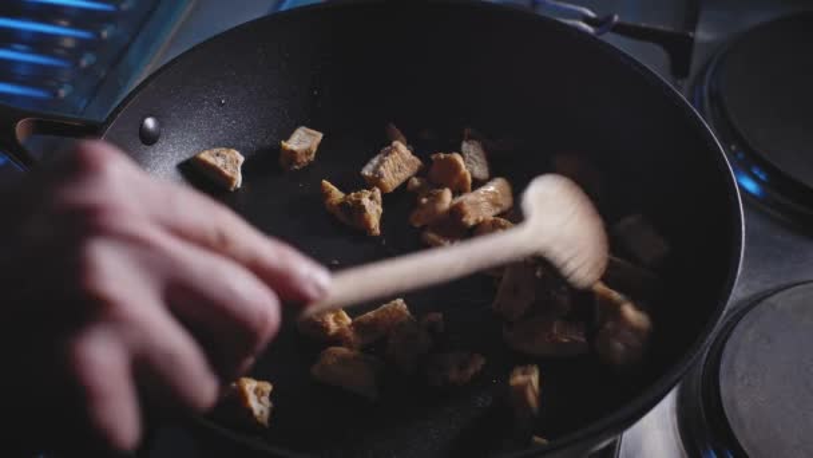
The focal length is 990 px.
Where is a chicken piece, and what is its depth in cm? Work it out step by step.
Position in the image: (619, 328)
Endpoints: (603, 284), (630, 364)
Apparent span = √((630 - 603)² + (364 - 284)²) = 84 px
Actual span ≈ 4.1 cm
Distance from the camera = focal length × actual span / apparent span = 990 × 4.1 / 84 = 48.3 cm
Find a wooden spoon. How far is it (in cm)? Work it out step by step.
Position in the image: (534, 236)
Endpoints: (304, 311), (601, 220)
Apparent span = √((601 - 304)² + (311 - 220)²) = 311 px
Actual span ≈ 14.6 cm
Distance from the camera = focal length × actual span / apparent span = 990 × 14.6 / 311 = 46.5 cm
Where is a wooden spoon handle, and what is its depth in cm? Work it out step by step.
Position in the image: (425, 268)
Endpoints: (305, 311), (538, 244)
Apparent span = √((538 - 305)² + (311 - 244)²) = 242 px
Actual span ≈ 9.9 cm
Distance from the camera = focal length × actual span / apparent span = 990 × 9.9 / 242 = 40.5 cm
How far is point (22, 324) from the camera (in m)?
0.312
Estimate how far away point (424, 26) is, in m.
0.597
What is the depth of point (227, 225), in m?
0.344
